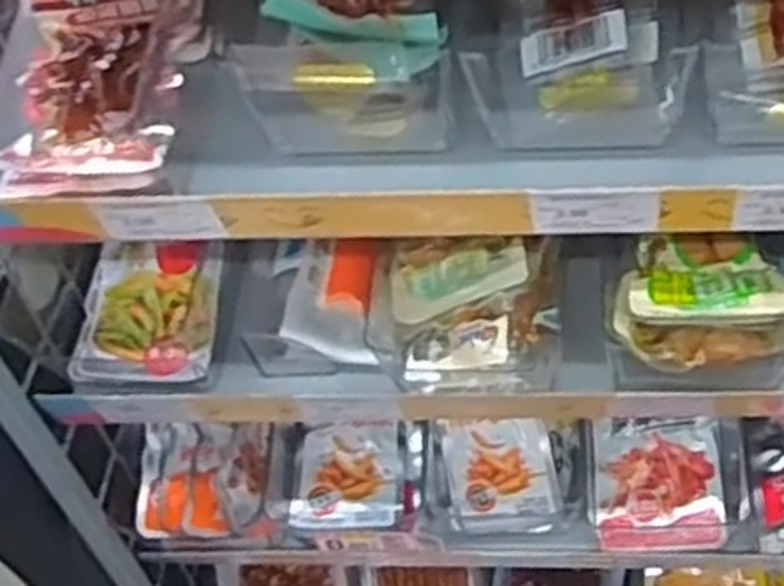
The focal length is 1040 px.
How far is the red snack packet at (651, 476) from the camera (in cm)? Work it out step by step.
Edge pixels: (592, 484), (723, 484)
Physical size ≈ 8.1 cm
Size in the image = 723 - 592 = 131 px
Depth = focal length * physical size / size in the image = 1040 * 8.1 / 131 = 64.3 cm
